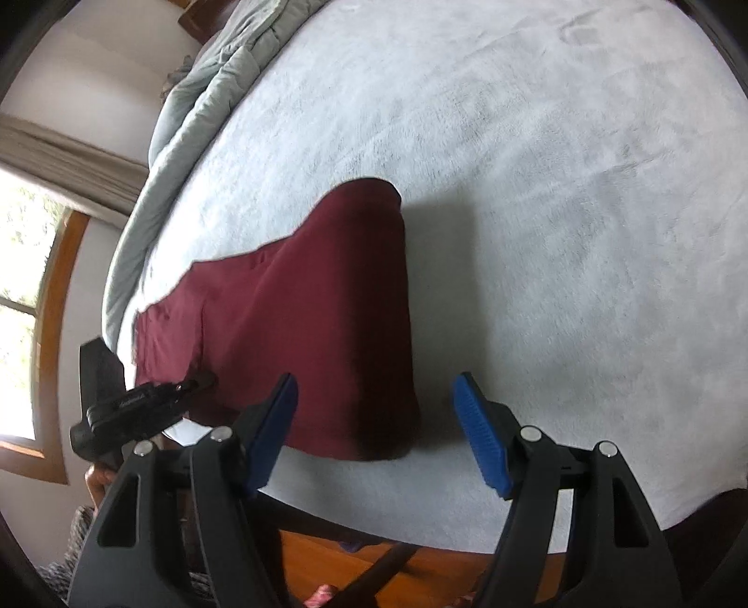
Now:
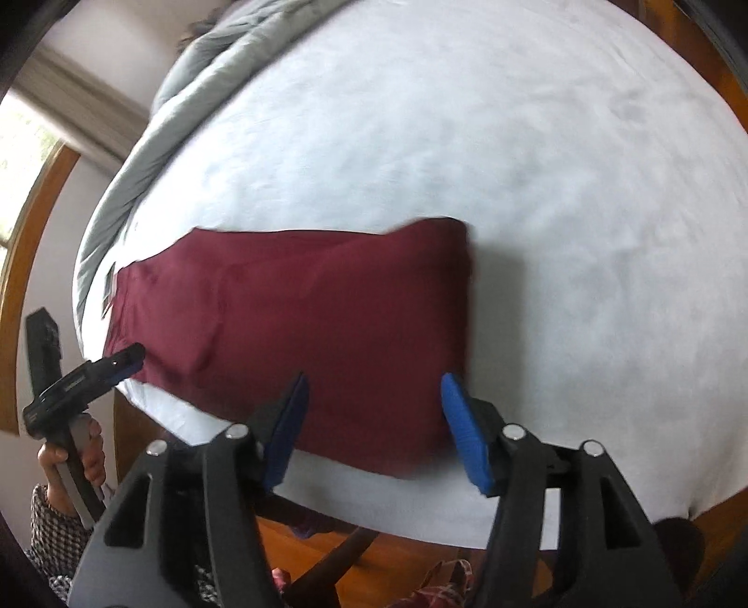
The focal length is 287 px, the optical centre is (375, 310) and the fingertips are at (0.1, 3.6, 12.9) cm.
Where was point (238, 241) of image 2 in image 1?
[229, 264]
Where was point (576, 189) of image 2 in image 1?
[536, 123]
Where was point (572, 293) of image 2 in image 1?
[553, 233]
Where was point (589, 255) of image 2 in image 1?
[564, 188]
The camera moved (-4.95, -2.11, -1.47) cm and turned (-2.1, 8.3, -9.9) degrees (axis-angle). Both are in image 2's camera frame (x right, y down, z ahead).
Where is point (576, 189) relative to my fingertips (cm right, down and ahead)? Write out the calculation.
Same point in image 1: (536, 123)
Lens distortion: too large to triangulate
Estimated depth: about 17.6 cm
Right of the camera: about 16.4 cm
Down from the camera: about -9.9 cm
Offset = (right, down, depth) - fingertips = (16.4, -9.9, 17.6) - (0.1, 3.6, 12.9) = (16.3, -13.5, 4.7) cm
Would closing now pinch that exact spot? no
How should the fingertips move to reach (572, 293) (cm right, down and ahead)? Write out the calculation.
Same point in image 1: (553, 233)
Lens distortion: too large to triangulate
Estimated depth: about 16.5 cm
Right of the camera: about 13.7 cm
Down from the camera: about -1.2 cm
Offset = (right, down, depth) - fingertips = (13.7, -1.2, 16.5) - (0.1, 3.6, 12.9) = (13.6, -4.8, 3.6) cm
Would closing now pinch that exact spot? no
